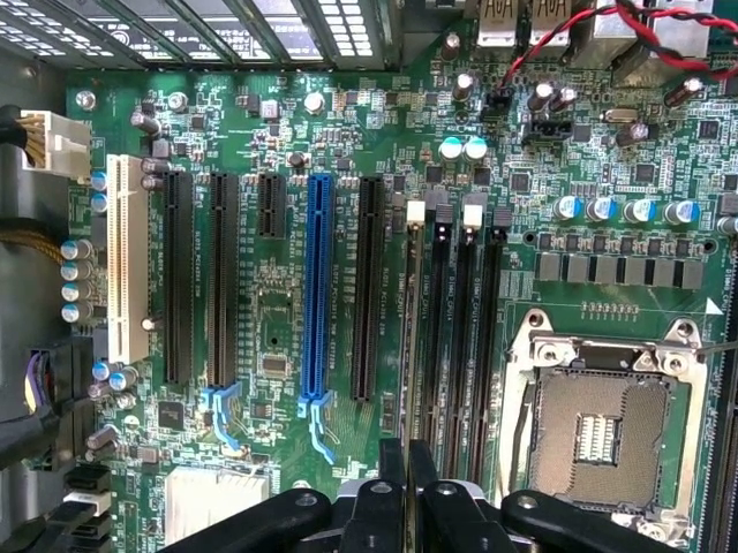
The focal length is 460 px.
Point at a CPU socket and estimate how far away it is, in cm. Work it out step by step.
Location: (599, 431)
Edges: (502, 414), (700, 433)
Span in the image = √((700 - 502)² + (433 - 414)²) = 199 px
Physical span ≈ 7.8 cm
Depth = focal length × physical span / span in the image = 460 × 7.8 / 199 = 18.0 cm
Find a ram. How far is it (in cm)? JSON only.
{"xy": [411, 335], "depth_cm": 18.7}
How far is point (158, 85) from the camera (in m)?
0.191
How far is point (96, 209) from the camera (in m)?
0.191
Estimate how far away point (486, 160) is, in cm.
18.0
